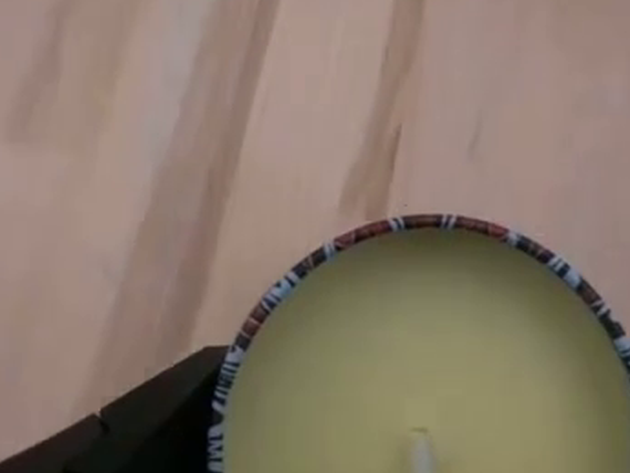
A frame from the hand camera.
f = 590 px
How far away from the viewer does the spot at (214, 450) sit? -> 7.6 cm
How far away from the viewer does the spot at (21, 234) sit? -> 18.5 cm
How far away from the viewer does the spot at (143, 371) sit? -> 16.8 cm
How far away from the viewer does the spot at (66, 161) sit? -> 19.2 cm
How far away from the viewer does the spot at (179, 397) sit? -> 7.9 cm
How far away from the viewer does the spot at (371, 8) sit? -> 20.1 cm
distance camera the spot at (320, 214) -> 17.8 cm
